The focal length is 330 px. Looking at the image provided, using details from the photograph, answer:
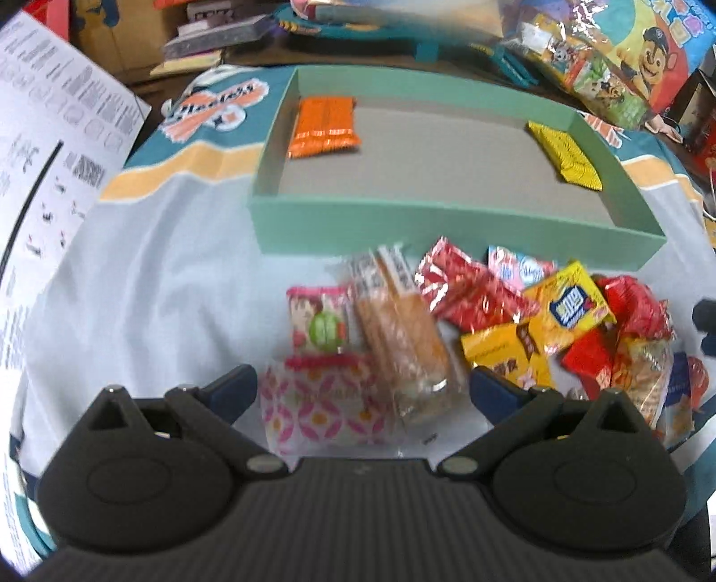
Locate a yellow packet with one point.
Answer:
(565, 151)

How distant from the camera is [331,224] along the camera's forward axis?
221 millimetres

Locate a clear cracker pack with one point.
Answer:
[403,340]

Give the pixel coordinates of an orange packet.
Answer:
[325,126]

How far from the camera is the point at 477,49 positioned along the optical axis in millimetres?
449

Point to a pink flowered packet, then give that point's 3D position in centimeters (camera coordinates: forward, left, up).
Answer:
[320,410], at (18.1, 2.3, -7.0)

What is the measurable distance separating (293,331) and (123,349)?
12.9cm

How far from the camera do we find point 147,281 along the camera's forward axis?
220mm

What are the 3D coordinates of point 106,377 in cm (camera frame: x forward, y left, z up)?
(17.9, 18.1, -6.3)

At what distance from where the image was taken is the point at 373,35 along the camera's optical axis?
1.350 feet

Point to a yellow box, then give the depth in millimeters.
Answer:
(575, 305), 208 millimeters

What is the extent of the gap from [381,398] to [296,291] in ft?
0.307

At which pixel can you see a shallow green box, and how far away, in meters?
(439, 220), 0.218 meters

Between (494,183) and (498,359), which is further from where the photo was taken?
(494,183)

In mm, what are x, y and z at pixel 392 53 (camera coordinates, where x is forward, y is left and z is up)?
(477, -54, 412)

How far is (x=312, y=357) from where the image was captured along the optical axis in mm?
197

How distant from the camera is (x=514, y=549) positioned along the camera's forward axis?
3.6cm

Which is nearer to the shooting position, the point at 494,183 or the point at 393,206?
the point at 393,206

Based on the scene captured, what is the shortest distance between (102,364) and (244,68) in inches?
19.55

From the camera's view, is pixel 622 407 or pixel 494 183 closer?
pixel 622 407

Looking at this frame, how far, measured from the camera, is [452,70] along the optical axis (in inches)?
18.39

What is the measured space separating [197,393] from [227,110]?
1.228 ft

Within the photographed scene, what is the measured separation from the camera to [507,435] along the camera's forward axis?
0.071 meters
